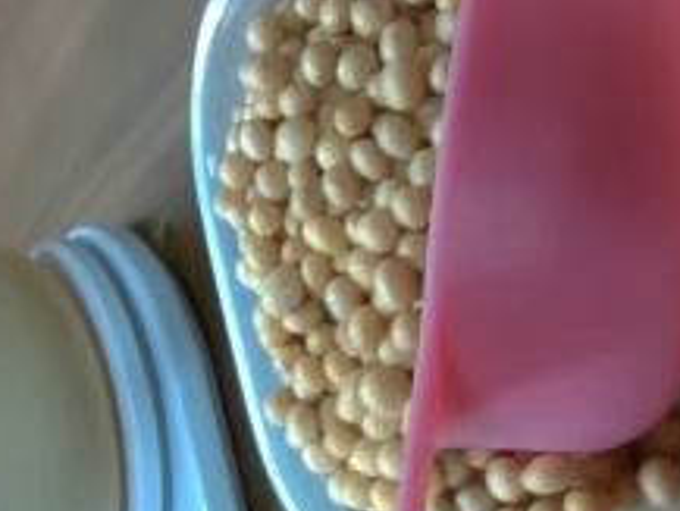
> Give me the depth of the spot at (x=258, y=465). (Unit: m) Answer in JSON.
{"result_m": 0.356}
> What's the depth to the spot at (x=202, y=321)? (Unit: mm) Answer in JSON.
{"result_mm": 381}
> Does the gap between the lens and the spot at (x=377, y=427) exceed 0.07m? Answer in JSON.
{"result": true}
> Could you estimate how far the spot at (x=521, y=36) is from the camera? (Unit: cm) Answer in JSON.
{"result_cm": 11.2}
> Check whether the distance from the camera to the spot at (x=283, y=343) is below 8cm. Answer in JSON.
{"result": false}
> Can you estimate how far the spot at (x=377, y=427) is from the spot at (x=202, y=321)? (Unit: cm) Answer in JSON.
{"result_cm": 22.6}
